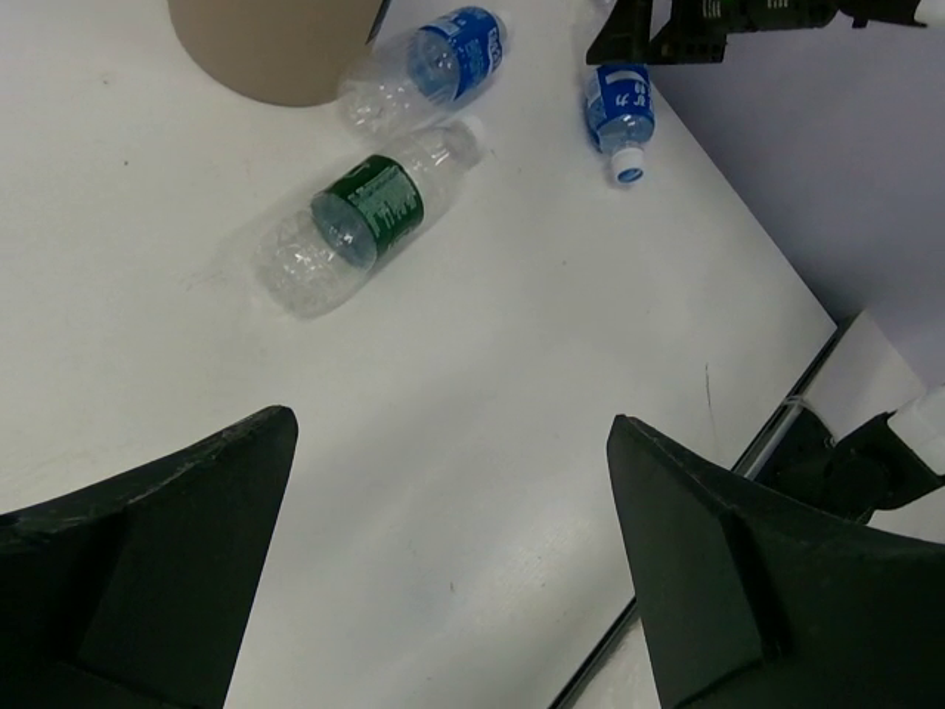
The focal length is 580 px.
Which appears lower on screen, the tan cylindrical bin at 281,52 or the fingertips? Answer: The fingertips.
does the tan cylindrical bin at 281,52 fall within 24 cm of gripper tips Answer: No.
